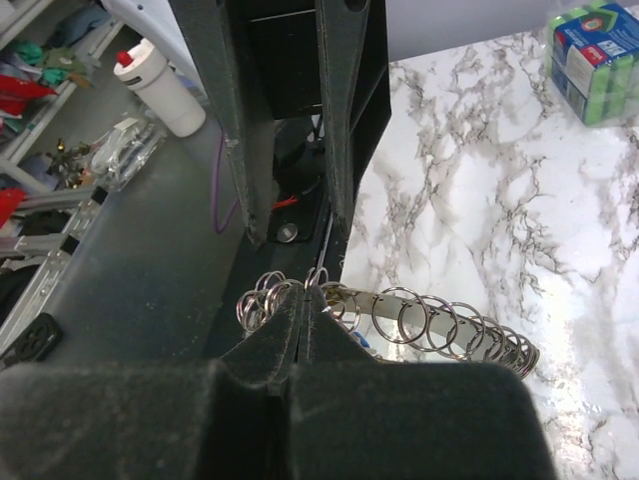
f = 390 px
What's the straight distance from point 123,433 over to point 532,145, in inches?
The distance is about 20.3 inches.
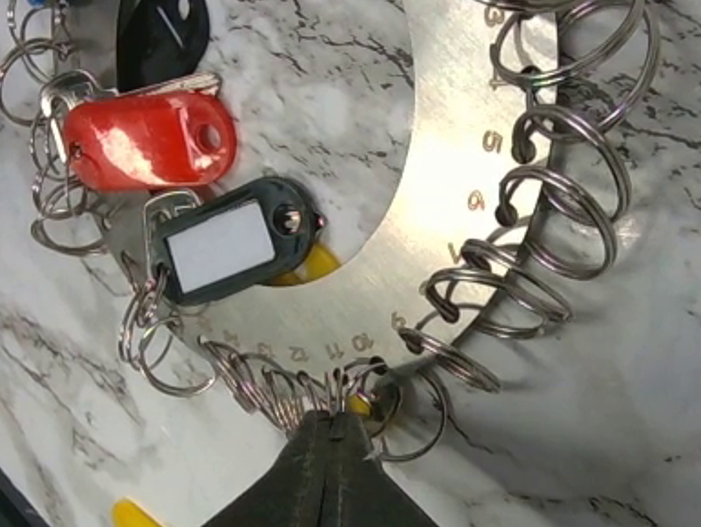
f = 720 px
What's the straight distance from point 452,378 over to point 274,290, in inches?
The distance is about 1.9 inches.
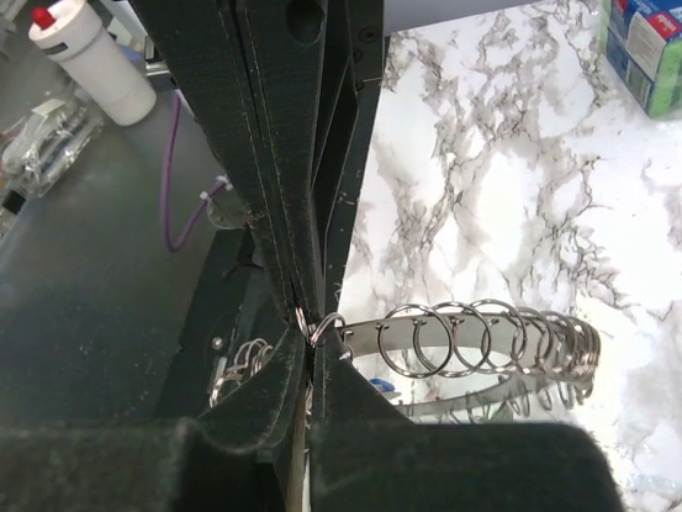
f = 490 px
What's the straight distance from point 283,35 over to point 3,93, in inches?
The distance is about 102.8 inches.
